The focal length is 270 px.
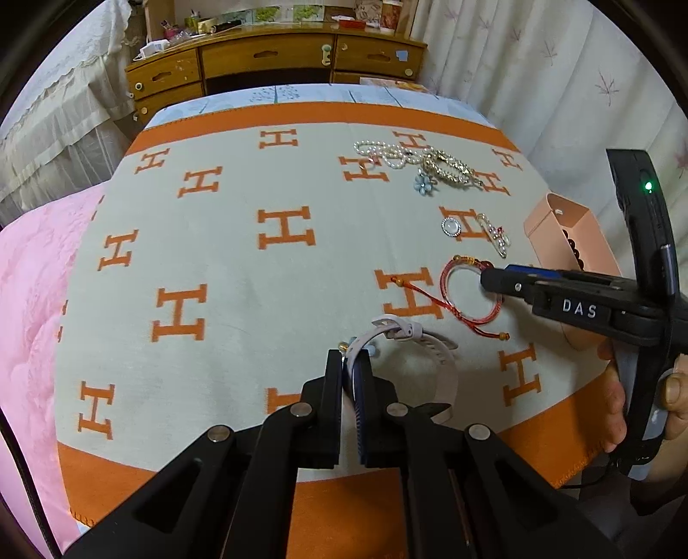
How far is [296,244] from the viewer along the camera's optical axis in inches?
8.07

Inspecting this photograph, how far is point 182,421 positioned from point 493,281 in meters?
0.244

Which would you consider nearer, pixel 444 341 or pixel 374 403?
pixel 374 403

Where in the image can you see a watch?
(438,354)

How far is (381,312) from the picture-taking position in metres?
0.186

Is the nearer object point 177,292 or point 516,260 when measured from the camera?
point 177,292

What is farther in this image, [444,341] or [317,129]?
[317,129]

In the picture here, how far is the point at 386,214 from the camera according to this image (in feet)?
0.755

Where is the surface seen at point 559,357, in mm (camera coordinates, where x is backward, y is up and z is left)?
(-182, -62, -205)

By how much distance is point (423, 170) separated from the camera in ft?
0.893

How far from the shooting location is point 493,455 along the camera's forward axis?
54 millimetres

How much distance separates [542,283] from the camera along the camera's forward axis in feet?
0.408

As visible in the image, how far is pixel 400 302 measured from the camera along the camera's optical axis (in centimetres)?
19.1

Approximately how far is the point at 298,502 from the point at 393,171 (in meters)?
0.306

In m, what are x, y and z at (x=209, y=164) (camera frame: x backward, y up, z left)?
(-0.246, 0.144, 0.150)

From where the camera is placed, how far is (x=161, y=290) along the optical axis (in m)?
0.175

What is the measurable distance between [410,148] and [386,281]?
20.2 centimetres

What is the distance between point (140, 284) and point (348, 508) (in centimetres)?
22.8
